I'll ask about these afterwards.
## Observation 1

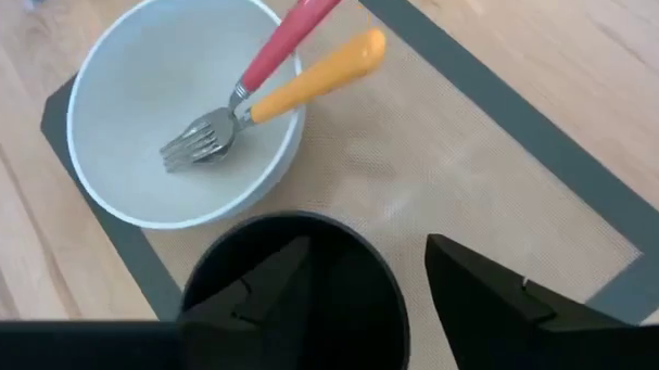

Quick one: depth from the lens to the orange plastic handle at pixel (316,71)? About 161 millimetres.
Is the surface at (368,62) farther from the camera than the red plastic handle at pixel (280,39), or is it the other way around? My answer is the red plastic handle at pixel (280,39).
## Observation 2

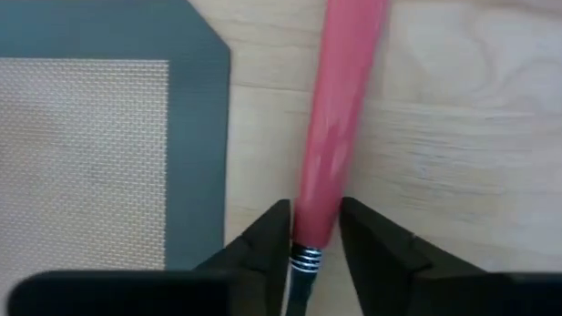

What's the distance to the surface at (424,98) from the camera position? 98 millimetres or so.
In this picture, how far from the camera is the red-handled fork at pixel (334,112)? 93 millimetres from the camera.
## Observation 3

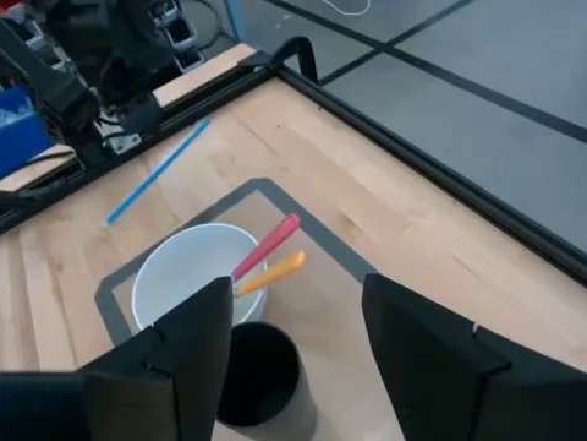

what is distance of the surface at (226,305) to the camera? Depth: 89 millimetres.
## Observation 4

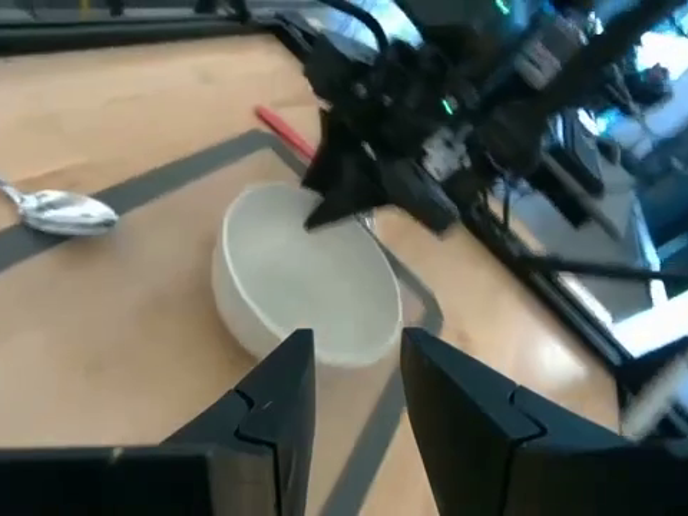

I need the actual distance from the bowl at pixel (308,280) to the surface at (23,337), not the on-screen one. It comes to 199 millimetres.
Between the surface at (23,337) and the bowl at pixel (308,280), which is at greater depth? It would be the bowl at pixel (308,280).
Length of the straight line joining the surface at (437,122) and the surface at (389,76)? Looks like 48 millimetres.
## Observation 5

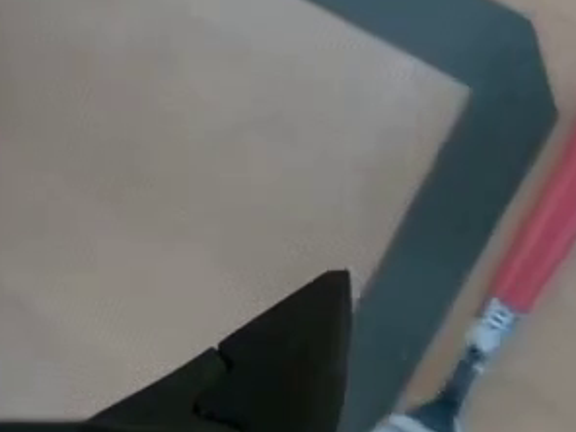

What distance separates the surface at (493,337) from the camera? It's 174 millimetres away.
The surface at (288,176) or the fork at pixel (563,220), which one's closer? I'd say the fork at pixel (563,220).
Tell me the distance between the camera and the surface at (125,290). That's 225 millimetres.
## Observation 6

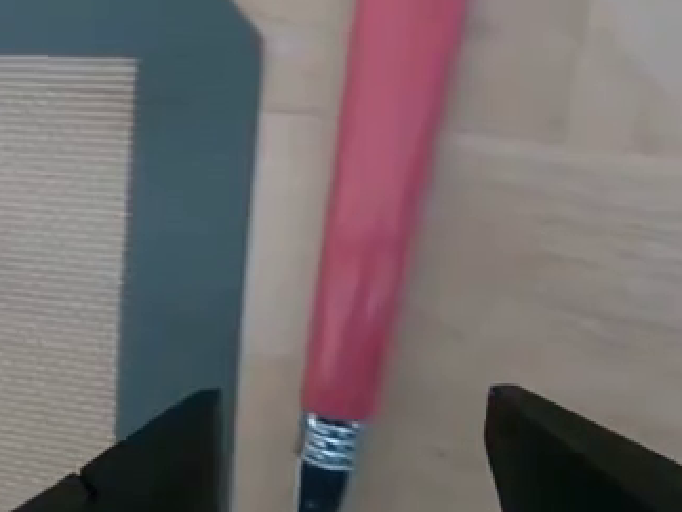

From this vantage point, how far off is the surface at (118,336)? Depth: 140 millimetres.
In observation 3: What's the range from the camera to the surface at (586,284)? Estimated at 404 millimetres.
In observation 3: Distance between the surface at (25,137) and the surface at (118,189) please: roughly 1654 millimetres
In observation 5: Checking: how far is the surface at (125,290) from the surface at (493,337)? About 122 millimetres, straight-line.
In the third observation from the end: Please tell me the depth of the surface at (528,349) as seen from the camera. 597 millimetres, roughly.
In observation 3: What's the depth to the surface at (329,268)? I'd estimate 471 millimetres.
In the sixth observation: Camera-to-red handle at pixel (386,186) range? Roughly 127 millimetres from the viewpoint.
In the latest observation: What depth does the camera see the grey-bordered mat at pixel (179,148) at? 137 millimetres from the camera.
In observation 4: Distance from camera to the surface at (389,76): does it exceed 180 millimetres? yes
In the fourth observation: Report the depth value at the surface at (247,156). The depth is 473 millimetres.
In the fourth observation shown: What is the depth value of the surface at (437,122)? It's roughly 319 millimetres from the lens.
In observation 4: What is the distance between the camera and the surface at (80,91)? The camera is 383 millimetres from the surface at (80,91).
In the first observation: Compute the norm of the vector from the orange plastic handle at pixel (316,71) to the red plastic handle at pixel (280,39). They're about 41 millimetres apart.
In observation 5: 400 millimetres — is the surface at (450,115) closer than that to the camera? yes
